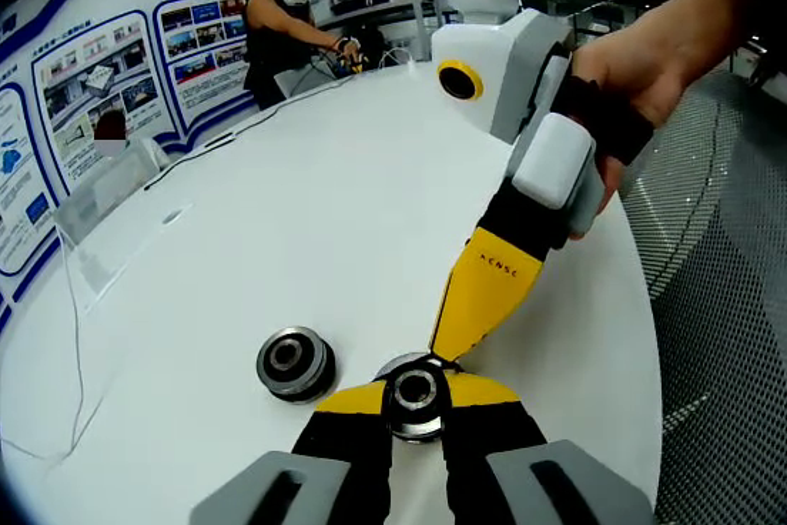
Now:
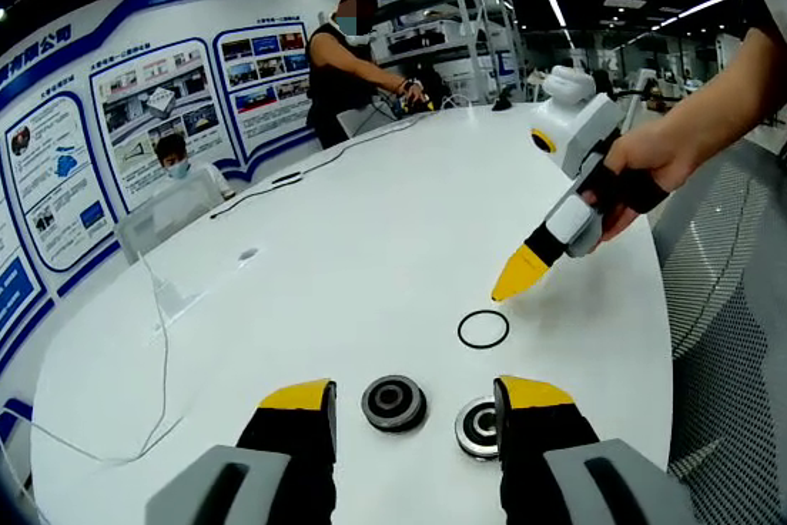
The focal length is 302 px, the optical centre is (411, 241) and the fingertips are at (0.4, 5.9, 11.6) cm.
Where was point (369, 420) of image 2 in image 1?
[267, 386]
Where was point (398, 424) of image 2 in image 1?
[298, 390]
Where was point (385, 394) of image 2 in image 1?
[281, 351]
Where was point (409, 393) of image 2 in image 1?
[311, 348]
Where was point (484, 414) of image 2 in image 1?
[407, 378]
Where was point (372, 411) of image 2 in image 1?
[268, 374]
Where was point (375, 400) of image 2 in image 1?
[270, 360]
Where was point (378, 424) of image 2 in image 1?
[276, 391]
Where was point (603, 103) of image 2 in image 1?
[535, 16]
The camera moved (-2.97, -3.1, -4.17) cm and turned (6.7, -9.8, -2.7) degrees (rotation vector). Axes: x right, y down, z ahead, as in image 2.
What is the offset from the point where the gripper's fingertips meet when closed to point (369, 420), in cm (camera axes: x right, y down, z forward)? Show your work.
Match in image 1: (267, 386)
Lens distortion: too large to triangulate
Depth by eye: about 17.6 cm
Right of the camera: about -2.8 cm
Down from the camera: about 12.0 cm
Offset = (right, down, depth) - fingertips = (-2.8, 12.0, 17.6) - (0.4, 5.9, 11.6) = (-3.2, 6.1, 6.0) cm
Would the fingertips close on that exact spot? no
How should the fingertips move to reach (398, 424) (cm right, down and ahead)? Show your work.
Match in image 1: (298, 390)
Lens distortion: too large to triangulate
Depth by eye: about 16.8 cm
Right of the camera: about -0.8 cm
Down from the camera: about 11.7 cm
Offset = (right, down, depth) - fingertips = (-0.8, 11.7, 16.8) - (0.4, 5.9, 11.6) = (-1.2, 5.8, 5.2) cm
Would the fingertips close on that exact spot? no
